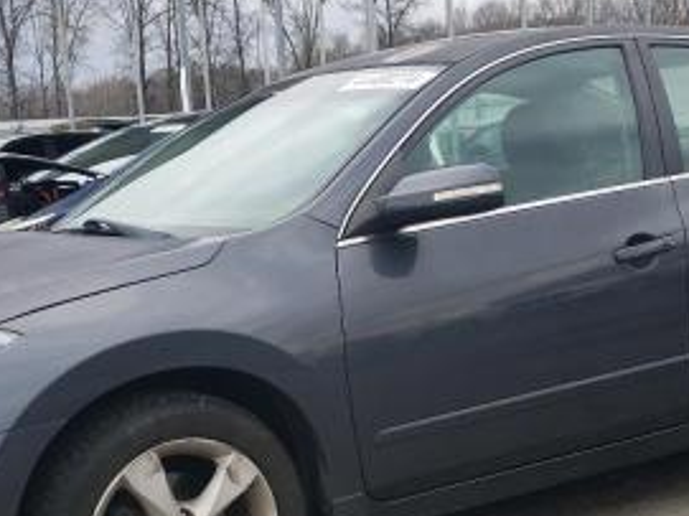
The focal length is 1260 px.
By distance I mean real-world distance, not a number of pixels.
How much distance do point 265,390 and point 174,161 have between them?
130 cm

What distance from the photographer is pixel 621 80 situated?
4099mm

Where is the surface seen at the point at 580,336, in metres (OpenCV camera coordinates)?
(0.69, 0.23, 3.66)

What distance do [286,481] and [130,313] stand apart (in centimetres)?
58

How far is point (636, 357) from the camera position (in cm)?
378

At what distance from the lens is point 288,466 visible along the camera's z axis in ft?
10.4

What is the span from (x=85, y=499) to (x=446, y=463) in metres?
1.06

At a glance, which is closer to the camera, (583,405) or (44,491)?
(44,491)

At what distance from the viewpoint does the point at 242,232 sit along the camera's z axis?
11.1ft

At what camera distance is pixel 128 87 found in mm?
49779

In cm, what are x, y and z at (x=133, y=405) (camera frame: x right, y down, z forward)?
(-51, 35, 300)

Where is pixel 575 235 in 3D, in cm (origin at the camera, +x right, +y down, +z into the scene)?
(68, -6, 372)

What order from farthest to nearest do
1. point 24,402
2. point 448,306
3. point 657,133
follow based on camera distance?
point 657,133 → point 448,306 → point 24,402

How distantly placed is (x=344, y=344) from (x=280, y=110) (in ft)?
3.91

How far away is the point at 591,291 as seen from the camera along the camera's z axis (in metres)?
3.69

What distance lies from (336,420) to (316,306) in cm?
30

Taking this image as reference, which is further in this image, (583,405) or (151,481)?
(583,405)

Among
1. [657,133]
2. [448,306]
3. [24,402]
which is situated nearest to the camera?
[24,402]

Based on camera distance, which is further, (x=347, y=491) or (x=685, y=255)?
(x=685, y=255)

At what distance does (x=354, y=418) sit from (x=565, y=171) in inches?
43.0

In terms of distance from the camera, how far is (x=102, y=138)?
11558 mm

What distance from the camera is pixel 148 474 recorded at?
296cm

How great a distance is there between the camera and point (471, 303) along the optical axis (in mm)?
3469
